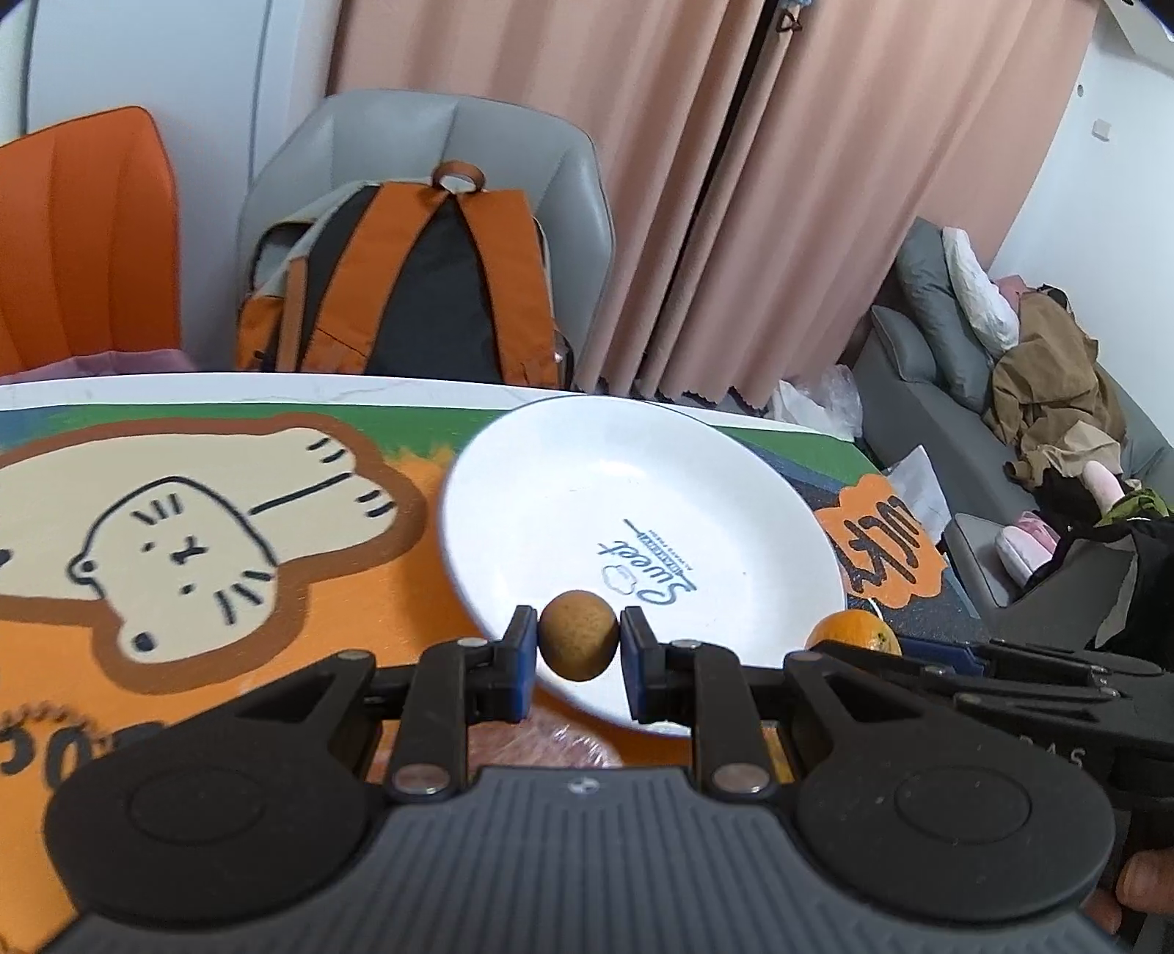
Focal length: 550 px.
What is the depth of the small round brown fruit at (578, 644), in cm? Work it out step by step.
Real size ≈ 2.2 cm
Opposite edges: (578, 591), (578, 681)
Size in pixels = 681 - 591 = 90 px
Depth = focal length * real size / size in pixels = 550 * 2.2 / 90 = 13.4 cm
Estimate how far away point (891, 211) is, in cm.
145.2
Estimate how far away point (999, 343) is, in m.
1.451
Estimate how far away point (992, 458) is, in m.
1.371
